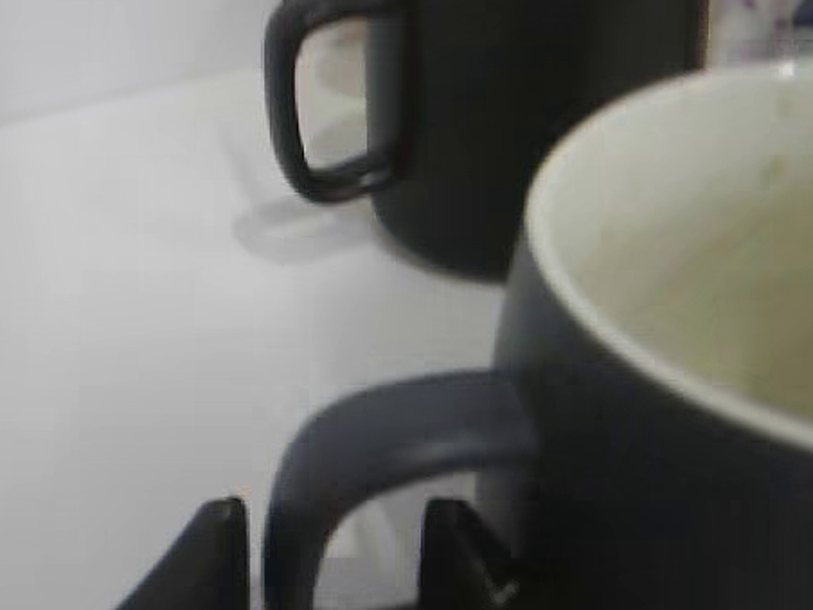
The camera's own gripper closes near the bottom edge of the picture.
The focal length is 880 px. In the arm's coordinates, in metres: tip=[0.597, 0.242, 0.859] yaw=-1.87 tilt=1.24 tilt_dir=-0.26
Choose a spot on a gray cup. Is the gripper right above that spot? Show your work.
Gray cup: pixel (705, 447)
Going straight down, the gripper lands at: (329, 587)
Error right in the image ≈ 0.041 m
Error up in the image ≈ -0.009 m (measured parallel to the ground, though from here the point appears above the landing spot)
Image right, in the arm's axes = (cos(yaw), sin(yaw)) = (cos(-1.87), sin(-1.87)) = (-0.295, -0.956)
Image up, in the arm's axes = (-sin(yaw), cos(yaw)) = (0.956, -0.295)
Move = error right × image right + error up × image up = 0.041 × (-0.295, -0.956) + (-0.009) × (0.956, -0.295) = (-0.021, -0.037) m
New position = tip + move = (0.597, 0.242) + (-0.021, -0.037) = (0.576, 0.205) m
Length of the move = √((-0.021)² + (-0.037)²) = 0.043 m
Lined up (within 0.02 m)? 0.043 ≥ 0.02, so no
